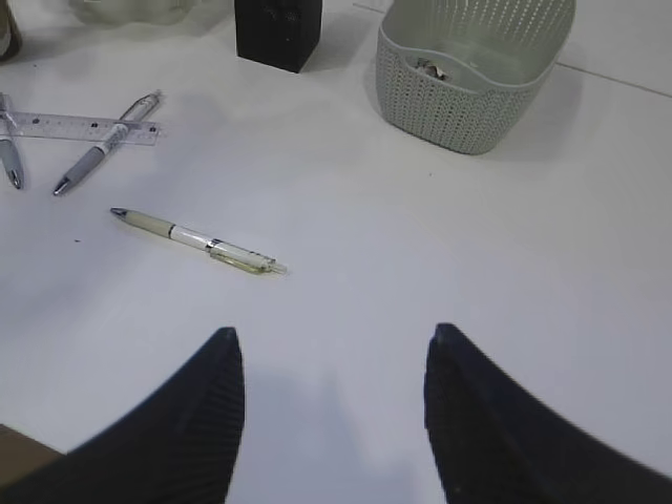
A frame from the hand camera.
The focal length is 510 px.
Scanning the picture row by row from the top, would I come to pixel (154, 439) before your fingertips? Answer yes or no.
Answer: no
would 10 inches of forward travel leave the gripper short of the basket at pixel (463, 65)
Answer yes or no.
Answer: yes
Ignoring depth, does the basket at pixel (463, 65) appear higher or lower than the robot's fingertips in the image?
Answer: higher
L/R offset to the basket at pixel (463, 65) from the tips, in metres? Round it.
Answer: right 0.11
